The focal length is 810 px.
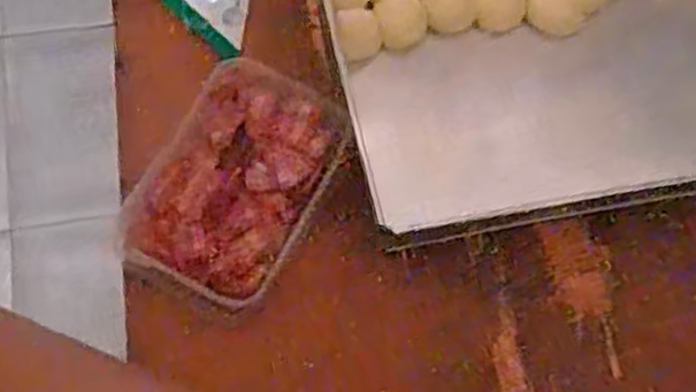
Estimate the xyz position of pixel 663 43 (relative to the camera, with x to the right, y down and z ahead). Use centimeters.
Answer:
(26.6, -13.0, 69.1)

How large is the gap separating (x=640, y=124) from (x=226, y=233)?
34.9 centimetres

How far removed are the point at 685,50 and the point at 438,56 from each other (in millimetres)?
207

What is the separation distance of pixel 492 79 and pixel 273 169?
0.21 m

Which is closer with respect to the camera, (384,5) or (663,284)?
(663,284)

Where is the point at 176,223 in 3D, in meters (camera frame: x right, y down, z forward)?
(-0.121, 0.020, 0.571)

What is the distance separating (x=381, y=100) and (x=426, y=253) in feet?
0.48

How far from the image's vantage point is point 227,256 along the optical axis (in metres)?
0.58

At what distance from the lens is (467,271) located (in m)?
0.59

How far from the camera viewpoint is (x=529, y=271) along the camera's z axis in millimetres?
607

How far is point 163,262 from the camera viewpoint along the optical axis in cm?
56.9

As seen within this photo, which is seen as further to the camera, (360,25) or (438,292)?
(360,25)

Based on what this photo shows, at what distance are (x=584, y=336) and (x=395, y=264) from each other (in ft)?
0.50

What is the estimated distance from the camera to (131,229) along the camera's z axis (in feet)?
1.85

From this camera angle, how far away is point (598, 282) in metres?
0.61

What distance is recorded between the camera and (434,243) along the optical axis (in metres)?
0.59

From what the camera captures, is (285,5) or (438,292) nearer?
(438,292)

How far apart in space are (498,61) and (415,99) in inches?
3.10

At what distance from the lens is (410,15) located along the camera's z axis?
0.68 meters

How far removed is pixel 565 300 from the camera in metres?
0.61

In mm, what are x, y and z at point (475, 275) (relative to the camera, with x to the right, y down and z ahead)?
(92, 57, 589)
